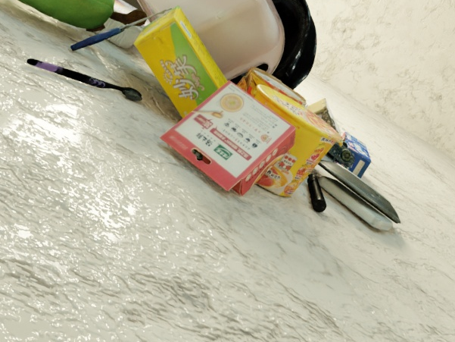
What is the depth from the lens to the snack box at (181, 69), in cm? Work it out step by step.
Edges: (153, 20), (205, 99)
Actual size parallel to the image plane ≈ 14.3 cm
Size in the image = √((205 − 153)² + (99 − 20)²) = 95 px
Focal length ≈ 690 px
Distance = focal length × actual size / size in the image = 690 × 14.3 / 95 = 103.9 cm
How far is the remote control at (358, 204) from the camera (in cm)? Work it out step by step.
Edges: (317, 177), (390, 230)
Actual size parallel to the image plane ≈ 14.5 cm
Size in the image = √((390 − 317)² + (230 − 177)²) = 90 px
Distance = focal length × actual size / size in the image = 690 × 14.5 / 90 = 111.2 cm
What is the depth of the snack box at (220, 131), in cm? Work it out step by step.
Edges: (185, 116), (261, 177)
Actual size parallel to the image plane ≈ 12.1 cm
Size in the image = √((261 − 185)² + (177 − 116)²) = 97 px
Distance = focal length × actual size / size in the image = 690 × 12.1 / 97 = 86.1 cm
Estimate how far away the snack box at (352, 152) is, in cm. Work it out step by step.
Edges: (336, 143), (368, 167)
Actual size parallel to the image plane ≈ 8.1 cm
Size in the image = √((368 − 336)² + (167 − 143)²) = 40 px
Distance = focal length × actual size / size in the image = 690 × 8.1 / 40 = 139.7 cm
